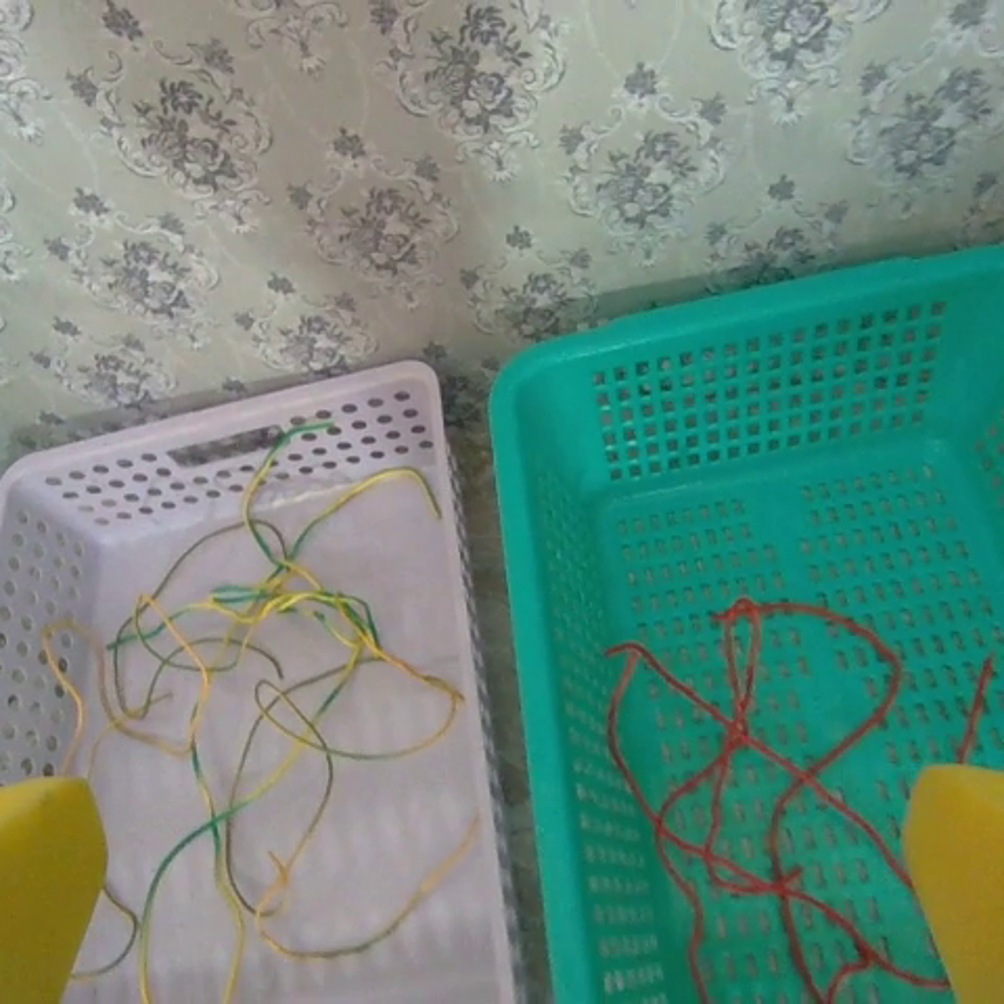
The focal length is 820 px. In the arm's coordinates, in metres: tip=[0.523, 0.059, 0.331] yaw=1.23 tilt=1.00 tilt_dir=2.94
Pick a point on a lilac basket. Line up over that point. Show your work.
Lilac basket: pixel (3, 565)
Going straight down, the gripper lands at: (653, 939)
Gap right in the picture ≈ -0.318 m
Gap up in the picture ≈ 0.181 m
Picture right, in the arm's axes = (cos(yaw), sin(yaw)) = (cos(1.23), sin(1.23)) = (0.334, 0.942)
Picture up, in the arm's axes = (-sin(yaw), cos(yaw)) = (-0.942, 0.334)
Move = gap right · picture right + gap up · picture up = -0.318 · (0.334, 0.942) + 0.181 · (-0.942, 0.334) = (-0.277, -0.239) m
Goal = tip + move = (0.523, 0.059) + (-0.277, -0.239) = (0.246, -0.180) m
Distance to move = √((-0.277)² + (-0.239)²) = 0.366 m
Lined up already (within 0.02 m)? 0.366 ≥ 0.02, so no
